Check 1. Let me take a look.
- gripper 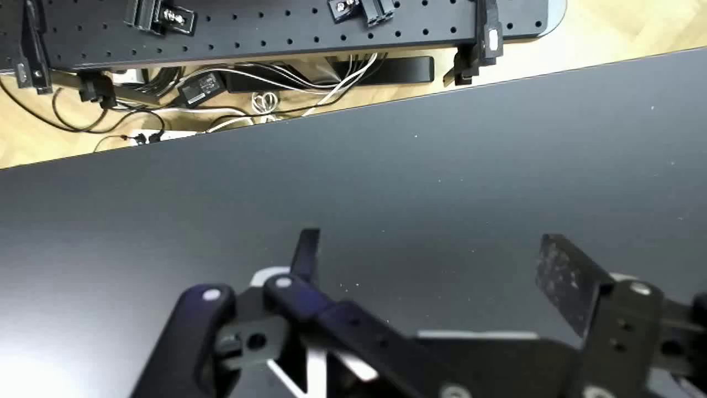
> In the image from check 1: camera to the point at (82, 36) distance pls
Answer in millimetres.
461mm
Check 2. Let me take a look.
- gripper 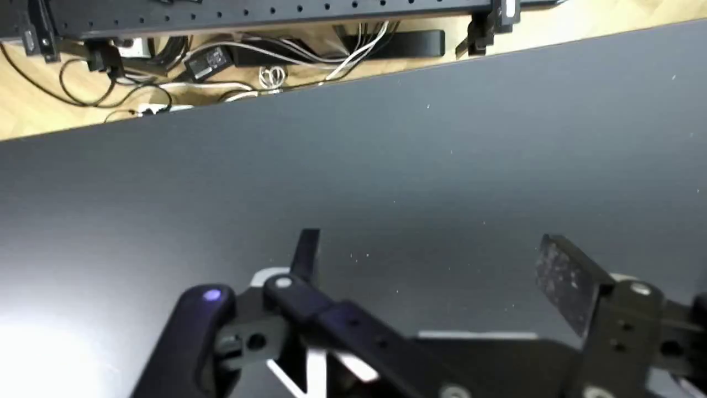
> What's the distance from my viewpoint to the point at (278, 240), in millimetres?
504mm
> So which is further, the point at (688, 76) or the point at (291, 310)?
The point at (688, 76)
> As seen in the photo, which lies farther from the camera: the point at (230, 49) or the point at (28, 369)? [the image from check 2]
The point at (230, 49)
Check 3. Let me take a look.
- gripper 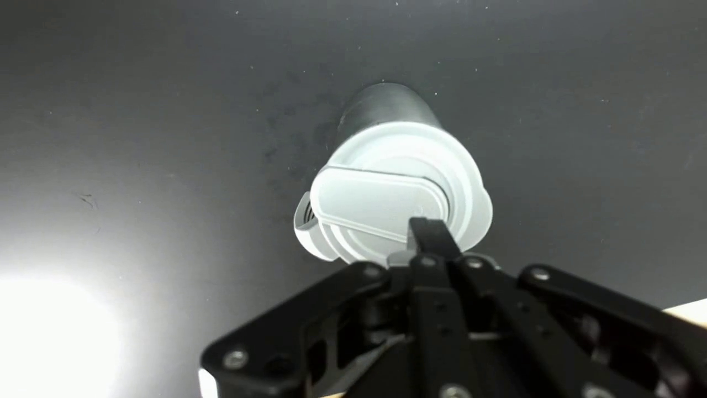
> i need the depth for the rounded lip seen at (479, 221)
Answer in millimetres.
193mm
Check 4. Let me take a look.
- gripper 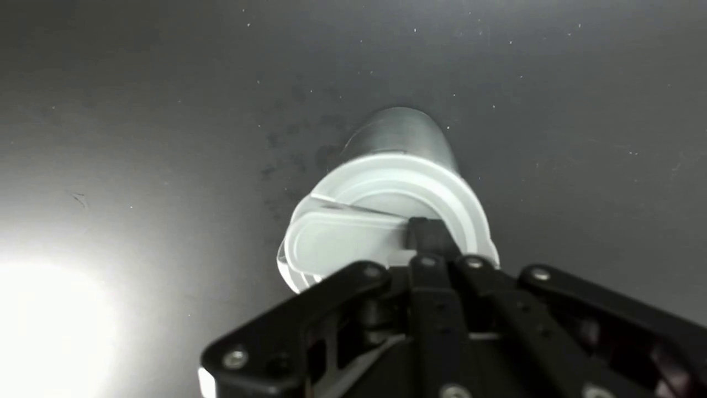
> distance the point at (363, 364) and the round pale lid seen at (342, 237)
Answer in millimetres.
70mm
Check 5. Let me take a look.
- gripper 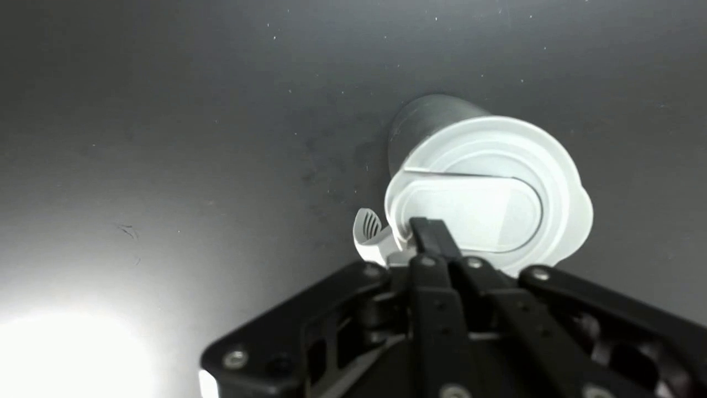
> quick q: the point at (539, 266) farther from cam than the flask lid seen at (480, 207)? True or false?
False
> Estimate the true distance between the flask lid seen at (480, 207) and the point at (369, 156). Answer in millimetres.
257mm
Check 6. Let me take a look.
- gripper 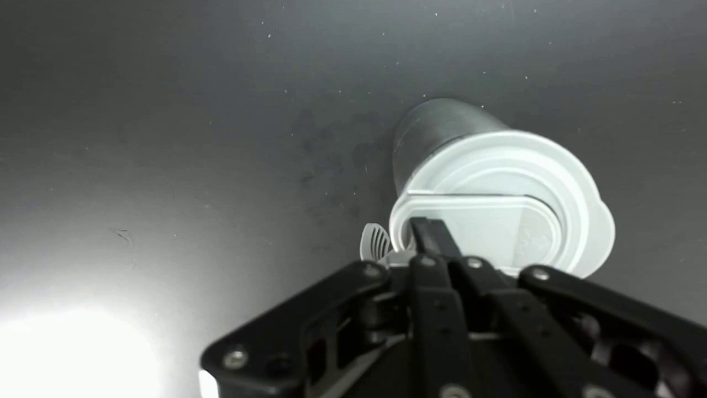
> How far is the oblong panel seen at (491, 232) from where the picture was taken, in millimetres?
184mm
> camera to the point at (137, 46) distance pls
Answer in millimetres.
405mm
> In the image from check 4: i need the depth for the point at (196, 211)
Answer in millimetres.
454mm
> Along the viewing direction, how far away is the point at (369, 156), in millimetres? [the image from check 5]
428mm
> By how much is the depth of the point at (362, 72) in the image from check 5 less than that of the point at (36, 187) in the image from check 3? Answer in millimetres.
71mm
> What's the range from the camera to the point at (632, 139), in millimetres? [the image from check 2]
447mm
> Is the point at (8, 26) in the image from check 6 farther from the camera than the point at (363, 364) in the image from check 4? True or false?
True
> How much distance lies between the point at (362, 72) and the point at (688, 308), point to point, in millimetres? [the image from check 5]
438mm
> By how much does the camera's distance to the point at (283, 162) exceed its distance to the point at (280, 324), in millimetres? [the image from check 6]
329mm
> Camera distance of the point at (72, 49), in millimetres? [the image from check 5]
423mm
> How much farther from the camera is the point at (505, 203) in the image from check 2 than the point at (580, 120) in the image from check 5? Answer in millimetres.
72mm
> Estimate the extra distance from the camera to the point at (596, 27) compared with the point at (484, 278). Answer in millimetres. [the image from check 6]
243mm
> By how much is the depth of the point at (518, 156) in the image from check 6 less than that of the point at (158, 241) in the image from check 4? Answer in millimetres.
295mm
